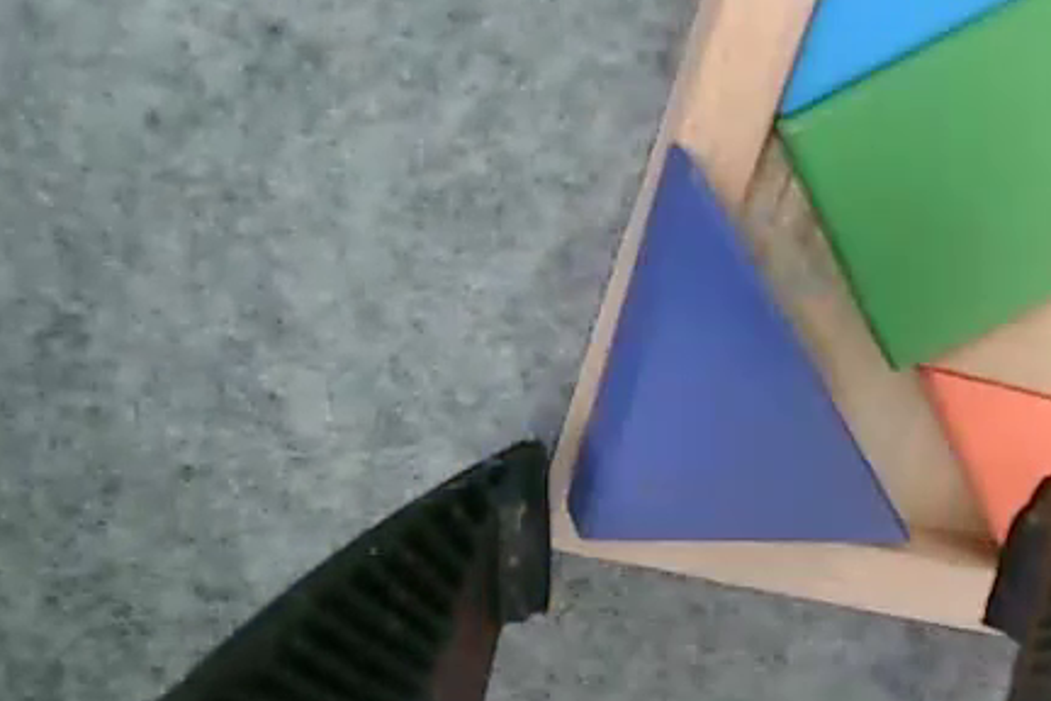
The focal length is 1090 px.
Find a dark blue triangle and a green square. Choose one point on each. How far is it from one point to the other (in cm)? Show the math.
Dark blue triangle: pixel (721, 402), depth: about 12.9 cm
Green square: pixel (976, 156), depth: about 12.3 cm
Offset in the image plane: about 4.0 cm
Depth offset = 12.9 - 12.3 = 0.6 cm
Straight-line distance = sqrt(offset in the image plane^2 + depth offset^2) = sqrt(4.0^2 + 0.6^2) = 4.0 cm
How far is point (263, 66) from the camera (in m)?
0.12
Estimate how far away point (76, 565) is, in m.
0.15
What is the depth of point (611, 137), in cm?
12.9
